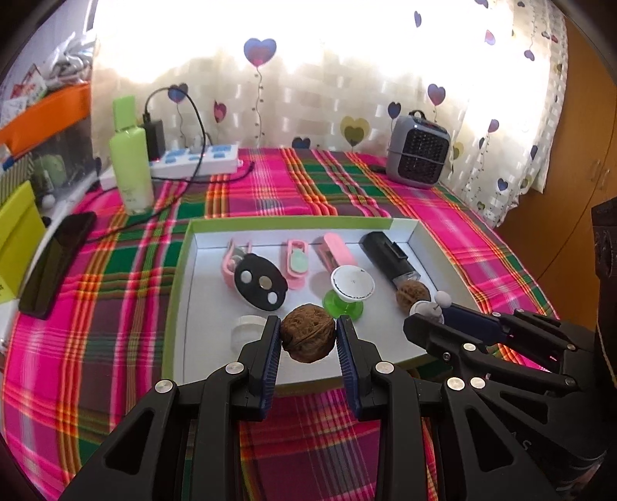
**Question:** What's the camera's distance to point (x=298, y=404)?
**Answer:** 13.4 cm

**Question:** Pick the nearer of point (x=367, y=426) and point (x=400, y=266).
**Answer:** point (x=367, y=426)

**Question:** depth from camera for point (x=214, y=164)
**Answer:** 32.2 cm

